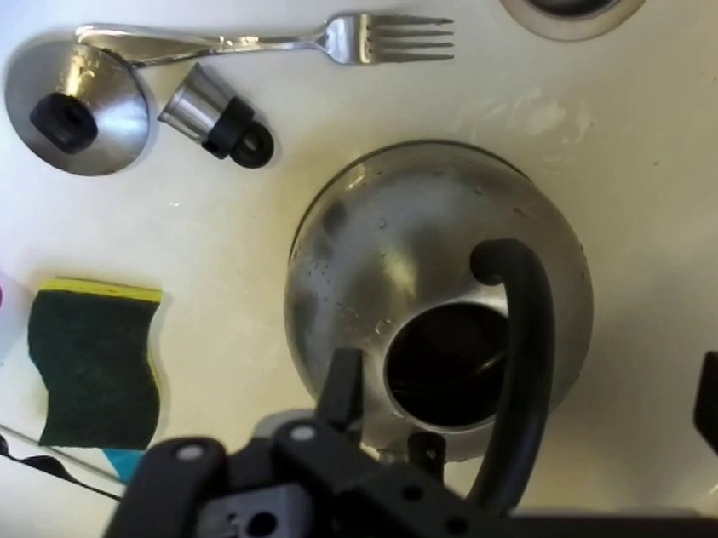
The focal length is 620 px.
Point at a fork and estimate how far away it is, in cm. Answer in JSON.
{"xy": [362, 37], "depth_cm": 35.8}
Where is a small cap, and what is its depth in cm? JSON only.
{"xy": [75, 96], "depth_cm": 35.1}
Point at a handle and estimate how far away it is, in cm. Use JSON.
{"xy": [506, 262], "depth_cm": 26.1}
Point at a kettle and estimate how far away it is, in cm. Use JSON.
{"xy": [430, 228], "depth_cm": 31.4}
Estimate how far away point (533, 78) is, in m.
0.392
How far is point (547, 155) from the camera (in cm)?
41.2
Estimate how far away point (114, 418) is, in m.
0.426
